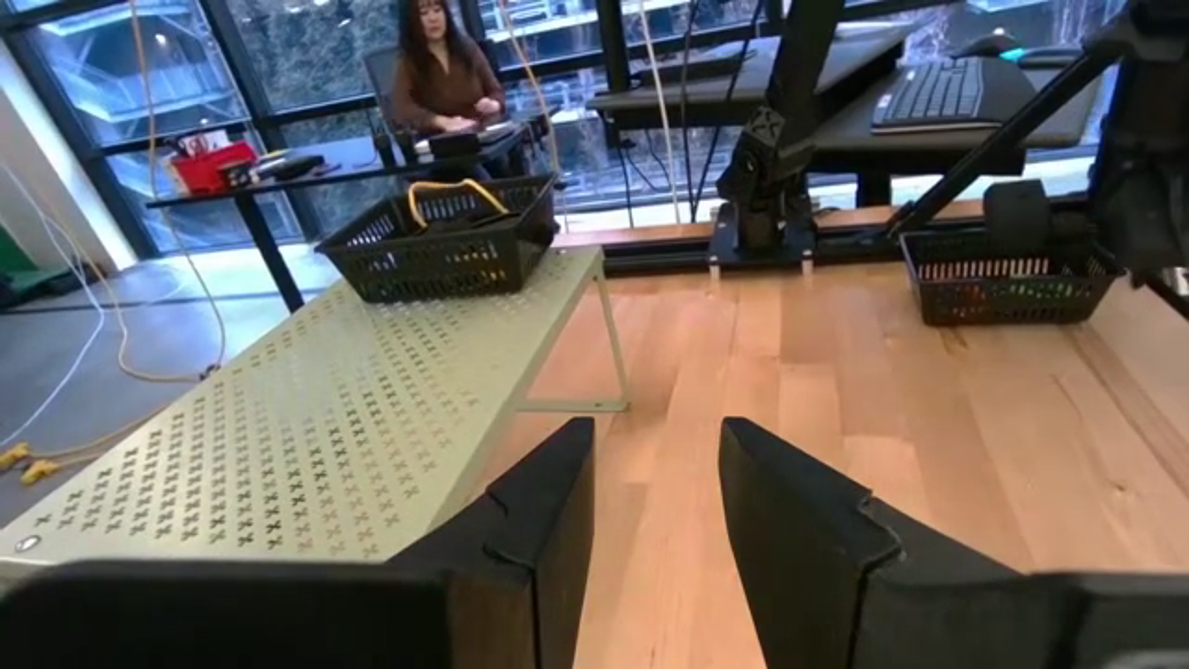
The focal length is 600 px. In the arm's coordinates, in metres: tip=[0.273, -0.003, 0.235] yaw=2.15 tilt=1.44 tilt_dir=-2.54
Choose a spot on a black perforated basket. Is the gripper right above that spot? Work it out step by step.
Black perforated basket: at (398, 266)
Going straight down, the gripper lands: below the picture
Gap right in the picture: about -0.163 m
Gap up in the picture: about 0.303 m
Picture right, in the arm's axes = (cos(yaw), sin(yaw)) = (cos(2.15), sin(2.15)) = (-0.547, 0.837)
Picture up, in the arm's axes = (-sin(yaw), cos(yaw)) = (-0.837, -0.547)
Move = gap right * picture right + gap up * picture up = -0.163 * (-0.547, 0.837) + 0.303 * (-0.837, -0.547) = (-0.164, -0.302) m
Target = tip + move = (0.273, -0.003) + (-0.164, -0.302) = (0.109, -0.305) m
Length of the move = sqrt((-0.164)^2 + (-0.302)^2) = 0.344 m
Lined up (within 0.02 m)? 0.344 >= 0.02, so no
